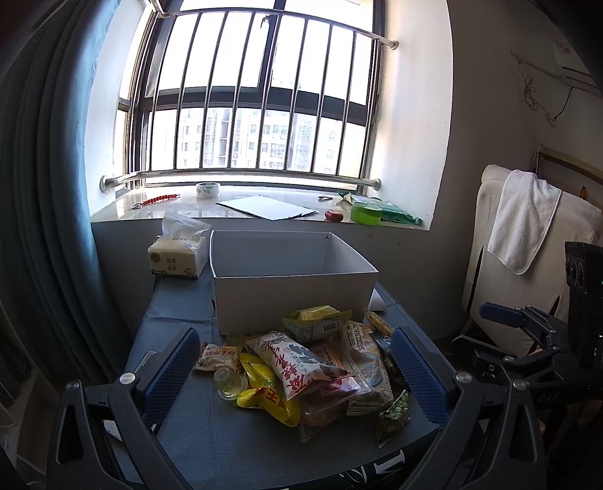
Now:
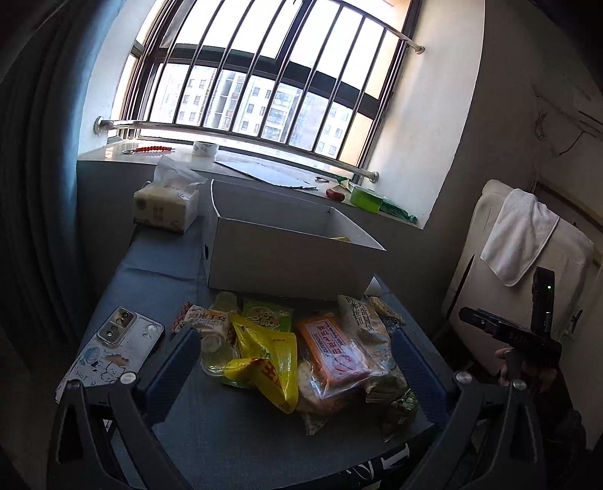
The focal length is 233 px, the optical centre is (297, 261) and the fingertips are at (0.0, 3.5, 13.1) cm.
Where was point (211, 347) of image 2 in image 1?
[223, 377]
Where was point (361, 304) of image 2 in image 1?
[355, 325]
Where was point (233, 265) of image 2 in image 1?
[237, 308]
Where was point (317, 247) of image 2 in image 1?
[310, 284]
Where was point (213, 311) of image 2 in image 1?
[224, 348]
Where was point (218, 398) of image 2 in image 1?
[232, 417]
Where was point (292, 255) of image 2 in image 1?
[287, 293]
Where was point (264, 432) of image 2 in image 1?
[270, 442]
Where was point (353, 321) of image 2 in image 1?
[347, 342]
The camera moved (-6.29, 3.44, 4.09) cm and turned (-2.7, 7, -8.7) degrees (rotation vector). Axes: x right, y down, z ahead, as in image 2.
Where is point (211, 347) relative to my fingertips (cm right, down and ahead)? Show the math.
Same point in image 1: (223, 377)
Lens distortion: too large to triangulate
Estimated depth ≈ 22.1 cm
Right of the camera ≈ -9.1 cm
Down from the camera ≈ 9.1 cm
Offset = (right, down, depth) − fingertips = (-9.1, 9.1, 22.1) − (0.0, 3.5, 13.1) = (-9.1, 5.6, 9.0) cm
Would closing now pinch that exact spot? no
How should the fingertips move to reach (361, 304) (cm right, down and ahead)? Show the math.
Same point in image 1: (355, 325)
Lens distortion: small
Without the rotation = (355, 325) rotated by (2.7, -7, 8.7) degrees = (316, 318)
Disparity in x = 316 − 361 = -45 px
Pixels from centre = 316 − 297 = 19 px
Depth = (focal length × move right − pixels from centre × move ahead) ÷ disparity = (233 × (-6.29) − 19 × 4.09) ÷ (-45) = (-1465.57 − 77.71) ÷ (-45) = -1543.28 ÷ (-45) = 34.3 cm
Right of the camera ≈ 9.9 cm
Down from the camera ≈ 6.7 cm
Offset = (right, down, depth) − fingertips = (9.9, 6.7, 34.3) − (0.0, 3.5, 13.1) = (9.9, 3.2, 21.2) cm
Would closing now pinch that exact spot? no
